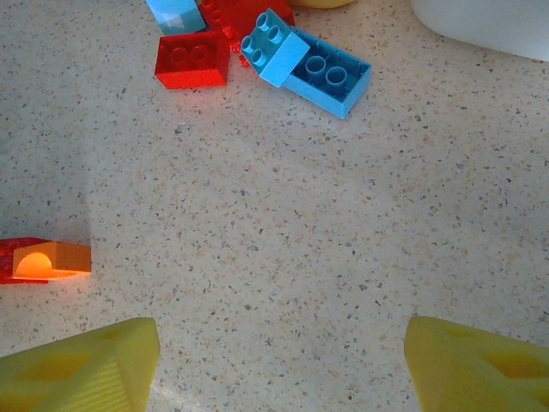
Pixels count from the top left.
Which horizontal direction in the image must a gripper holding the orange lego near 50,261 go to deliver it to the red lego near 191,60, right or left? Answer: right
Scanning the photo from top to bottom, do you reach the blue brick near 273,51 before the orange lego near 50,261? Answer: yes
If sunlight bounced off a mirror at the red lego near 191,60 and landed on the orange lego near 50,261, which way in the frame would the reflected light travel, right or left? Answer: left
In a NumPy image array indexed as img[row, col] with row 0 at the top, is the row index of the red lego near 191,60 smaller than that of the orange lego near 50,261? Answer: yes
